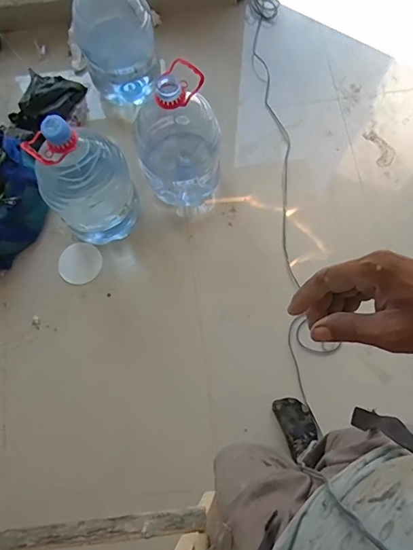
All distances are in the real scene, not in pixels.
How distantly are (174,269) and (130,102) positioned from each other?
64.5 cm

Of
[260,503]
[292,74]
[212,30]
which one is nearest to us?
[260,503]

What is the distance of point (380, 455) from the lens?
435 mm

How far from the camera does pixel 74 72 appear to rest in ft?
5.157

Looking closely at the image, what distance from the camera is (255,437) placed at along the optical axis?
1.218 m

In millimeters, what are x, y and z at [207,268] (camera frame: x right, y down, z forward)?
(3, -20, 1348)

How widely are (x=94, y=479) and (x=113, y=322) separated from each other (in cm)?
44.7

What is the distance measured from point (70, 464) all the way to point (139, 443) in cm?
20.5

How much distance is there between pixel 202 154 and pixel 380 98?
2.275ft

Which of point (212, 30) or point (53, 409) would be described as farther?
point (212, 30)

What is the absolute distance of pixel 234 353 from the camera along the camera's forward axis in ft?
4.188

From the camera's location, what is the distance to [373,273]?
316 millimetres

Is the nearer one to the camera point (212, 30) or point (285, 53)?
point (285, 53)

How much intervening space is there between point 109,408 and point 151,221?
608 mm

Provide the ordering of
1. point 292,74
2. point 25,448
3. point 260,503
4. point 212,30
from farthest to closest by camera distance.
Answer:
point 212,30
point 292,74
point 25,448
point 260,503

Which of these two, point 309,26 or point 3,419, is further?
point 309,26

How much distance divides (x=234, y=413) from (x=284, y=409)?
0.144 m

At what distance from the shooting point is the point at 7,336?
1.315 m

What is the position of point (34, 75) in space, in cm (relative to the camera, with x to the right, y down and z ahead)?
(-59.3, -69.0, 147.9)

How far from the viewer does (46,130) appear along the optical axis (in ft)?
3.178

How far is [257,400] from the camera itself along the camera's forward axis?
4.069 feet

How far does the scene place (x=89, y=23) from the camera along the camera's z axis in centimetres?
124.4

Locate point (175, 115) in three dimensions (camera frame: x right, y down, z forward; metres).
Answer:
(-0.096, -0.493, 1.322)
